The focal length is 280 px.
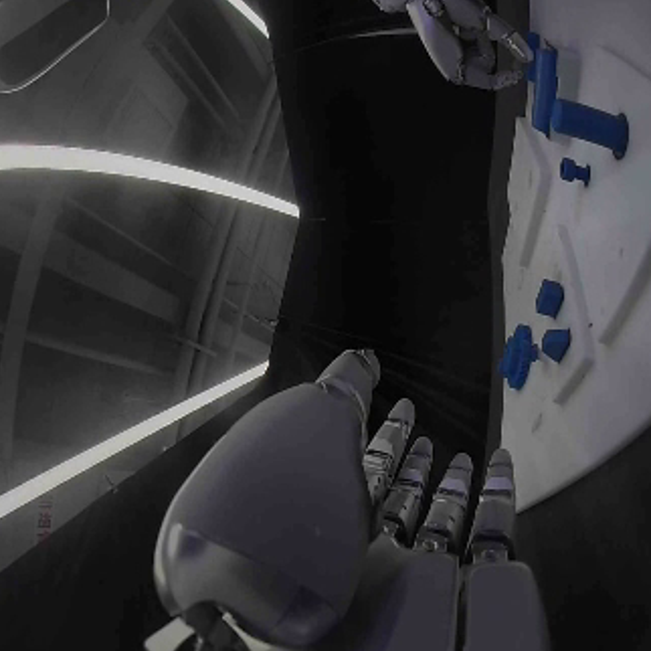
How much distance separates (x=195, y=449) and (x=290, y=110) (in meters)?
1.49

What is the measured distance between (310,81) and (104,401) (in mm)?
2393

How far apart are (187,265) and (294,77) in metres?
1.59

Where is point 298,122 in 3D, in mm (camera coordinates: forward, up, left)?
(1421, 932, 145)

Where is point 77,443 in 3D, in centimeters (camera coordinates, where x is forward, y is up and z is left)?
(158.9, -72.0, 203.4)

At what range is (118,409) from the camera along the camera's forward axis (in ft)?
6.29

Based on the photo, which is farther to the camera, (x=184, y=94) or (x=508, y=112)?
(x=184, y=94)

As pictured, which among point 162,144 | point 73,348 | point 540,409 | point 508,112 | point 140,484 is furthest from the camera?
point 162,144

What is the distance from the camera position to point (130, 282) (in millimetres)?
1862

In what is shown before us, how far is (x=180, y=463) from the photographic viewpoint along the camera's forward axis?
3.071ft

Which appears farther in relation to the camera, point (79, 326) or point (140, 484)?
point (79, 326)

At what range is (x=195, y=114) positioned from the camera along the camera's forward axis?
2142 millimetres

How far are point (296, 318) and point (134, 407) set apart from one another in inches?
66.98

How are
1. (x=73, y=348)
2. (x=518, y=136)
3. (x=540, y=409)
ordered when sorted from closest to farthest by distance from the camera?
(x=540, y=409)
(x=518, y=136)
(x=73, y=348)

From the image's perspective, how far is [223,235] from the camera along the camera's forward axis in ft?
7.08

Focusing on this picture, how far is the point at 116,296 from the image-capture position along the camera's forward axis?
177.3 centimetres

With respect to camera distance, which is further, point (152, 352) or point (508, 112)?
point (152, 352)

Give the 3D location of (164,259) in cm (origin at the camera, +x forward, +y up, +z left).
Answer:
(211.5, 48.6, 137.8)

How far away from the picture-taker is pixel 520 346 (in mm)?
245

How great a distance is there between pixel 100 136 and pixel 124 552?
85.82 inches

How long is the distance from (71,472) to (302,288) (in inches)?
63.69

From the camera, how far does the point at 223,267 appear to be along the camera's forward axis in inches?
86.63

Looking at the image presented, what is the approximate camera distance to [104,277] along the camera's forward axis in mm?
1655
